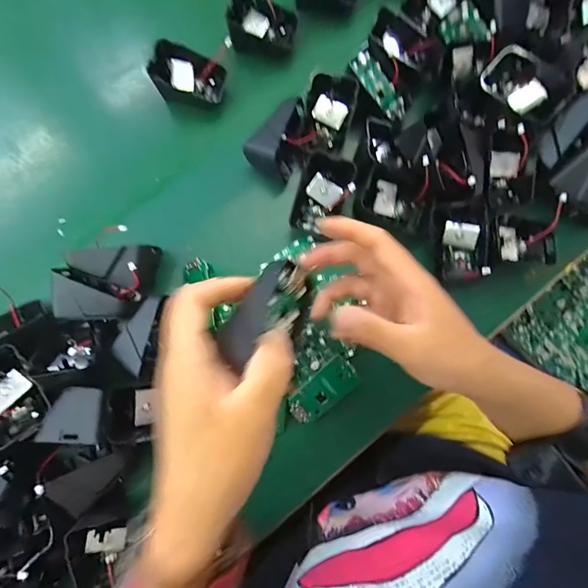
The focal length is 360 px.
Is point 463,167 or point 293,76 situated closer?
point 463,167

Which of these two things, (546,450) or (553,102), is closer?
(546,450)

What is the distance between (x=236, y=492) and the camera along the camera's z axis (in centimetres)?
17.8

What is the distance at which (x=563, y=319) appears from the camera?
63.8cm

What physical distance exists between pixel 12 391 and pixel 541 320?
0.741 m

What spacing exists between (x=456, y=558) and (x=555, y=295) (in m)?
0.613

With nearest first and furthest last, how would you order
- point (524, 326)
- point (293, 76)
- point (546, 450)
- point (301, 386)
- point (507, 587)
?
point (507, 587), point (546, 450), point (301, 386), point (293, 76), point (524, 326)

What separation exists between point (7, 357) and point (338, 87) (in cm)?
35.0

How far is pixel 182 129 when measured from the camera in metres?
0.383

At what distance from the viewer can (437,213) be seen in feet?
1.058

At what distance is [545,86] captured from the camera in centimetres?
32.5

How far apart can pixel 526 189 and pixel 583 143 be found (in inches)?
2.67

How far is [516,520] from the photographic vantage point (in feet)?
0.653

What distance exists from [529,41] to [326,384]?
363mm

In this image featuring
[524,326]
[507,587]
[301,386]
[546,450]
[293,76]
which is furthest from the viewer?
[524,326]

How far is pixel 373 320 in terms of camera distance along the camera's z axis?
0.731 feet

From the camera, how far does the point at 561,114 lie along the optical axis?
12.33 inches

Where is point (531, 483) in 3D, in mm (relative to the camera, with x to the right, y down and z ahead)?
(157, 125, 239)

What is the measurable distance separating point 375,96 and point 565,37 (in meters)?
0.181

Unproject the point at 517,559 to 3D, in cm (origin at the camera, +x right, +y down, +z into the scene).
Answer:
(10.9, 12.9, 17.6)

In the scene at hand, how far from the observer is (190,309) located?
7.47 inches

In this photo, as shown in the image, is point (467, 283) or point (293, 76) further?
point (293, 76)

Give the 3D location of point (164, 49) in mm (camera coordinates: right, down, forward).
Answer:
(-121, -230, 340)
